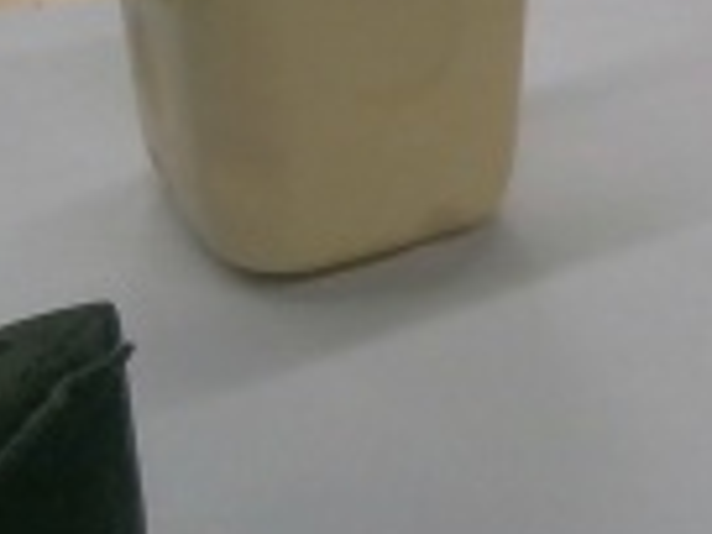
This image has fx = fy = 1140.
Straight-line distance, pixel (337,91) to the cup at pixel (316,2): 21 mm.
In camera coordinates, the cup at pixel (316,2) has a depth of 237 mm.
Along the camera's viewing axis, pixel (337,91) is 251 mm out.
Of pixel (39,285) and pixel (667,473), the shallower in depth is pixel (667,473).
Measured point to point, pixel (18,2) and pixel (484,410) are 310 mm apart.
The depth of pixel (18,2) is 473 mm.
The camera depth at pixel (531,311) is 270 mm.
In camera coordinates, pixel (484,410) has a depth of 242 mm.
